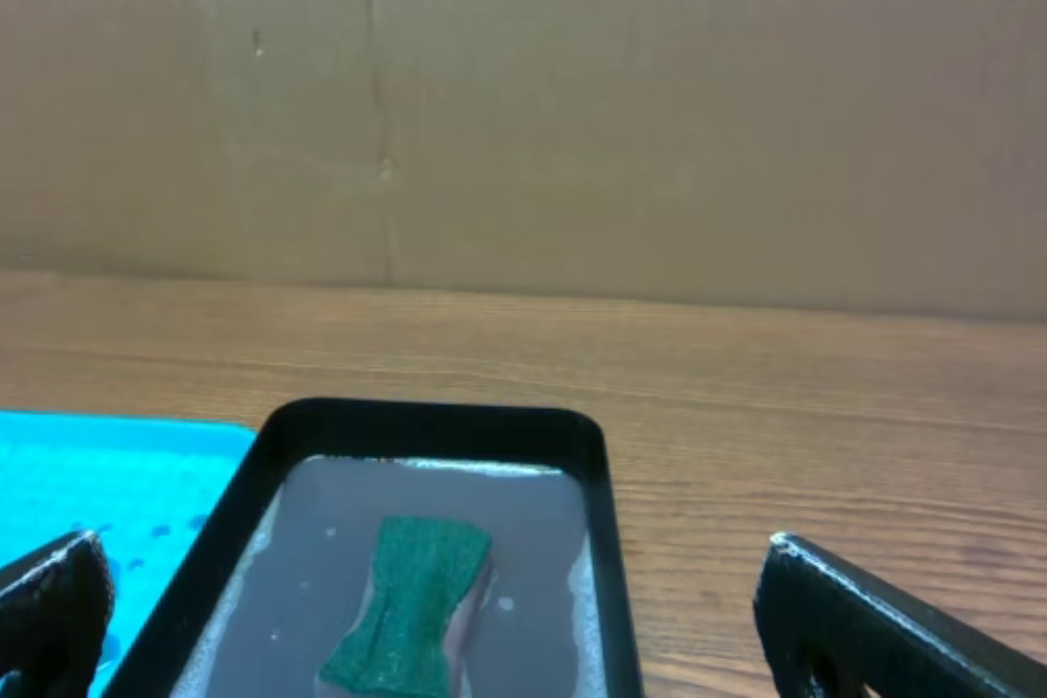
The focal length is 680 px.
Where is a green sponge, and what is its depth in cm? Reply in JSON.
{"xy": [397, 657], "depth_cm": 27.1}
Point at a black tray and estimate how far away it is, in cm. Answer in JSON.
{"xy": [318, 426], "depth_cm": 40.3}
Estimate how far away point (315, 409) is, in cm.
40.0
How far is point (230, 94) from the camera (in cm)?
60.0
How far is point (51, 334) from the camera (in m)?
0.592
